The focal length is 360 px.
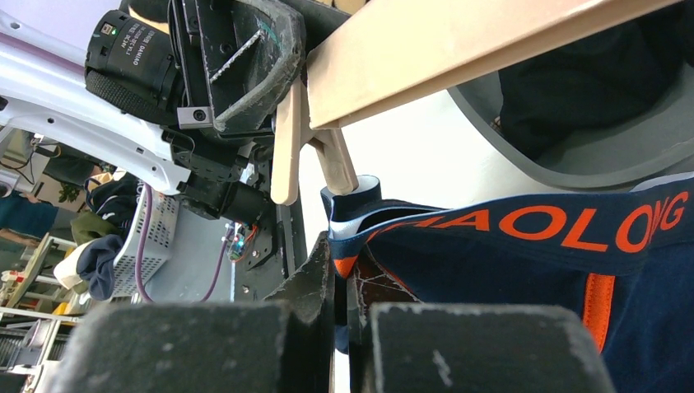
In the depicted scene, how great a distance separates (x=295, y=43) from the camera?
0.110m

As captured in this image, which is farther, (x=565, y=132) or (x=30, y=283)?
(x=30, y=283)

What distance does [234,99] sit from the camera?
17.2cm

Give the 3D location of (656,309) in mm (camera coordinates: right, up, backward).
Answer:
(151, -55, -172)

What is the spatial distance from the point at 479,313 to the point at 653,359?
216 millimetres

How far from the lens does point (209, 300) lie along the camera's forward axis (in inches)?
23.35

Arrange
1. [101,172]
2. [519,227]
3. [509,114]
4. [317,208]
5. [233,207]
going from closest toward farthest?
[519,227]
[509,114]
[317,208]
[233,207]
[101,172]

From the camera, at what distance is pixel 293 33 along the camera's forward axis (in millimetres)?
110

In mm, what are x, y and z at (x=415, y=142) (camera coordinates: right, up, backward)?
(78, 61, -405)

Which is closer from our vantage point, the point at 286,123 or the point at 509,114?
the point at 286,123

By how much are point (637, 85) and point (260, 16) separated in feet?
0.825

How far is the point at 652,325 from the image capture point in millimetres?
175

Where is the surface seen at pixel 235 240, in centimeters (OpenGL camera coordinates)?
(-18.5, -7.4, -59.2)

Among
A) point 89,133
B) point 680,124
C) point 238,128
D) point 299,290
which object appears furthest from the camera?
point 89,133

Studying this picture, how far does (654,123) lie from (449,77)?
0.828 feet

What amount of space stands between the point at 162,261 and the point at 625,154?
32.61 inches

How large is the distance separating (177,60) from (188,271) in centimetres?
57.2

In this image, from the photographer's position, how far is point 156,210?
804 mm

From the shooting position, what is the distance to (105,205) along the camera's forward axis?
2.542ft

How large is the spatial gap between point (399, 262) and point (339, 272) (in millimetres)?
38

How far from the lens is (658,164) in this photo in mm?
184

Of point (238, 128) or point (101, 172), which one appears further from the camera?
point (101, 172)

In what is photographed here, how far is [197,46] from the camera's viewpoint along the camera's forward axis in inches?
7.31
